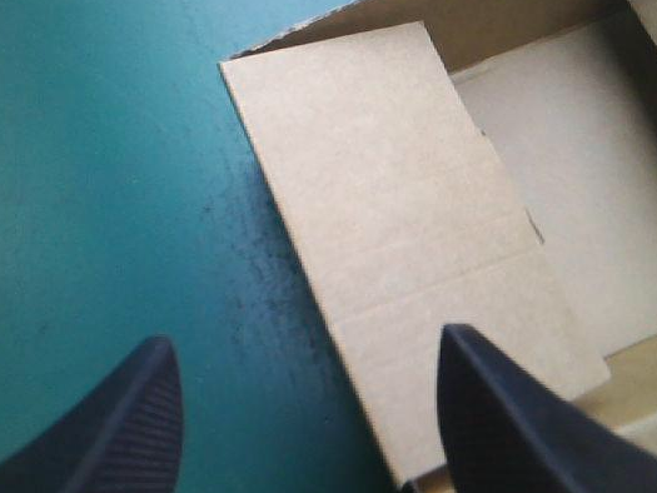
[request] How far is the spot at pixel x=119, y=108 from the spot at pixel x=148, y=39, in meters?
[reply] 0.05
[request] How far is it from the spot at pixel x=144, y=36 over to the spot at pixel x=219, y=348, in meters?
[reply] 0.20
[request] what's the real distance the spot at pixel x=222, y=183 to the spot at pixel x=563, y=54
Report lengths in meters.
[reply] 0.21
[request] Along the viewing direction, how far away is the spot at pixel x=185, y=269, in meters?
[reply] 0.34
[request] If I'm looking through this camera, how far away is the spot at pixel x=144, y=36, in meters?
[reply] 0.37
[request] quick q: the spot at pixel x=148, y=39 under 0.2 m from the cam? Yes or no?
[reply] no
